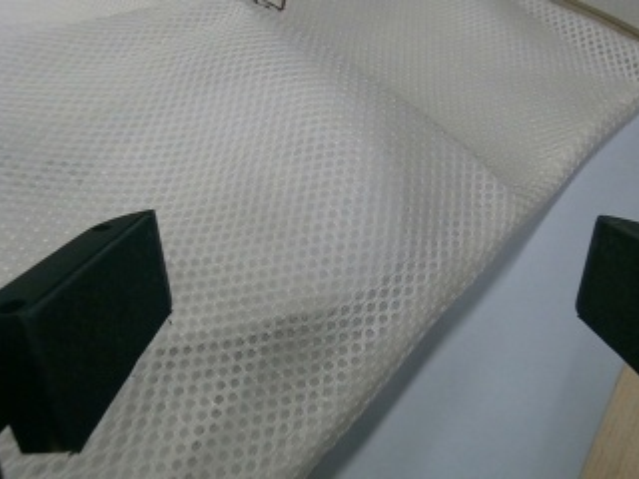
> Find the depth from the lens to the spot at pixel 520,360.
146 mm.
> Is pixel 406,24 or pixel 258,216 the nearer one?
Pixel 258,216.
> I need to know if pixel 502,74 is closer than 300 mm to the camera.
Yes.
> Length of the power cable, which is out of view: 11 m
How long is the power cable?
11 m
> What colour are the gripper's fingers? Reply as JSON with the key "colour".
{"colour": "black"}
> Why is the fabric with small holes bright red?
The fabric with small holes is white, not red.
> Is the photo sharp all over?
No, the image is a little soft and grainy.
